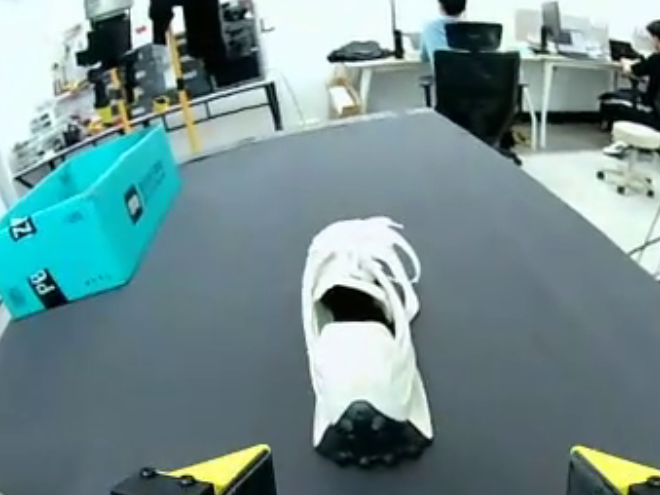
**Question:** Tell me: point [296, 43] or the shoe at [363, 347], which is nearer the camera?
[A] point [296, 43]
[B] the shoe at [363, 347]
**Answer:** [B]

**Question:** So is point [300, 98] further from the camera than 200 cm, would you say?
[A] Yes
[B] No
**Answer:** [A]

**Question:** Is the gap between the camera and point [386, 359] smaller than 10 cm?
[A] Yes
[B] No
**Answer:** [B]

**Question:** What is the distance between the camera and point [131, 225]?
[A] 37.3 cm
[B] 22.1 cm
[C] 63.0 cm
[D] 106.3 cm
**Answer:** [C]

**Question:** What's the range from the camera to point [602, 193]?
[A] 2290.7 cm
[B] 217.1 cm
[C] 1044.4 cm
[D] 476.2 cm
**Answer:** [B]

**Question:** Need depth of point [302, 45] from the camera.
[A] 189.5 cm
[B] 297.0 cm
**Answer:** [B]

